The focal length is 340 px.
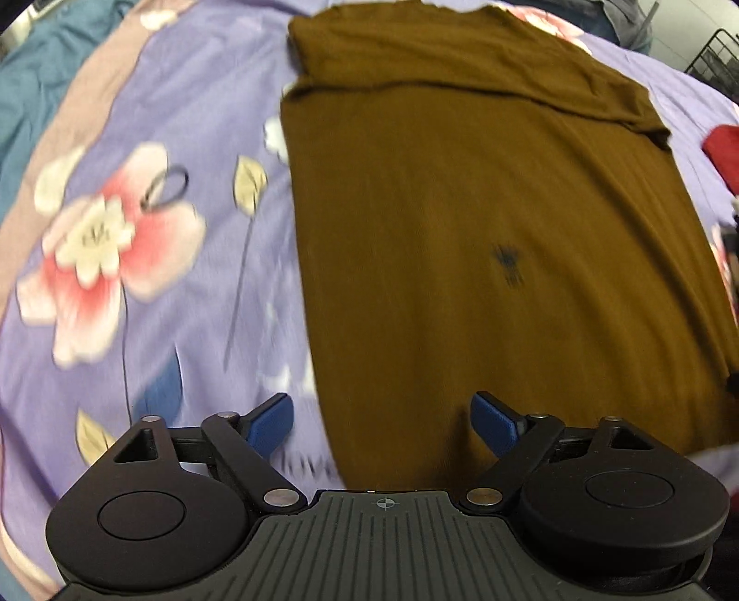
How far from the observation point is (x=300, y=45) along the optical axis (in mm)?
239

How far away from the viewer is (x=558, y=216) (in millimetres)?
210

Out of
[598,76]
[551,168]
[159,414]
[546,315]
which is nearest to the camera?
[159,414]

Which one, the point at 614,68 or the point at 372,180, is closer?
the point at 372,180

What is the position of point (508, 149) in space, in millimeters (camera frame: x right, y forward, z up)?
(96, 226, 124)

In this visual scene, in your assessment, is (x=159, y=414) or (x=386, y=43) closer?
(x=159, y=414)

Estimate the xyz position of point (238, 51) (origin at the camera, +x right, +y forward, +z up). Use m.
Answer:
(-0.146, 0.251, 0.267)

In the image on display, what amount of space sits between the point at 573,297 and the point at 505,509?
17.0 cm

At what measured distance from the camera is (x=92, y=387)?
0.14 metres

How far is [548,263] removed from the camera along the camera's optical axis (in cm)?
19.7

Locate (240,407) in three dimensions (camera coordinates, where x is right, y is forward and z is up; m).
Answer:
(-0.071, 0.158, -0.048)

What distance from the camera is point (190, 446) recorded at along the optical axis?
83mm

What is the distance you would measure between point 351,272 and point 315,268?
0.066 feet

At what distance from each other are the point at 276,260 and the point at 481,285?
0.12 m

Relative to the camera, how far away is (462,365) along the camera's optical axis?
17.3cm

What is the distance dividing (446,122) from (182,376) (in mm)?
247

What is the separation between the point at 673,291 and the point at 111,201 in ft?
1.45

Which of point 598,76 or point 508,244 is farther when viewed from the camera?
point 598,76

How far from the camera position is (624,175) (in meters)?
0.24

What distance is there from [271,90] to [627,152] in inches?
13.55

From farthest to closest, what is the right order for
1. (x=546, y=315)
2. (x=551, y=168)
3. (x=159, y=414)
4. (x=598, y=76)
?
1. (x=598, y=76)
2. (x=551, y=168)
3. (x=546, y=315)
4. (x=159, y=414)

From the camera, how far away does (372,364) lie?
0.561 feet

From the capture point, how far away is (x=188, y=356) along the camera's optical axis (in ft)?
0.54
